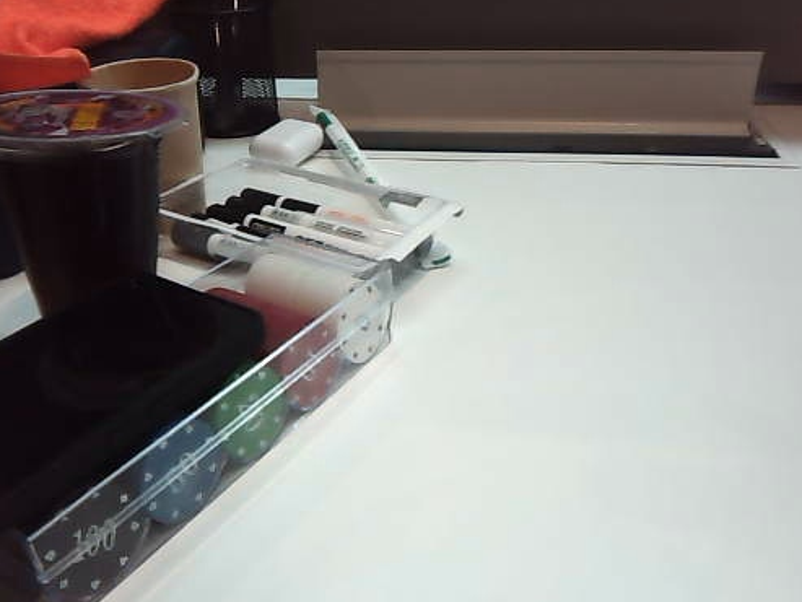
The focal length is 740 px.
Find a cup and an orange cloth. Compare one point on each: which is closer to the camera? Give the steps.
Cup: at (70, 152), depth ≈ 27.7 cm
Orange cloth: at (17, 39), depth ≈ 45.2 cm
Compare the depths: 27.7 < 45.2
Closer: cup
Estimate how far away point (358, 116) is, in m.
0.650
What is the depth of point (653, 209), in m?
0.483
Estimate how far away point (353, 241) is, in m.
0.411
